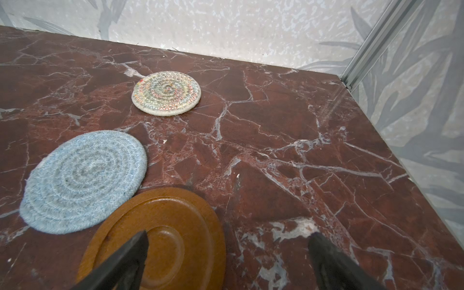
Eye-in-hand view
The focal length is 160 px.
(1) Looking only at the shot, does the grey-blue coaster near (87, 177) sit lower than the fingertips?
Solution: nope
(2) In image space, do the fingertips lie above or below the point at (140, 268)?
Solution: above
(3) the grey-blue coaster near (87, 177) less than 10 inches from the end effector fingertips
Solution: yep
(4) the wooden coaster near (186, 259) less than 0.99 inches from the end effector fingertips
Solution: nope
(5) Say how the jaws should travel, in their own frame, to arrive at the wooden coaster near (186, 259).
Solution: 1.2 inches left, 1.9 inches down, 0.7 inches forward
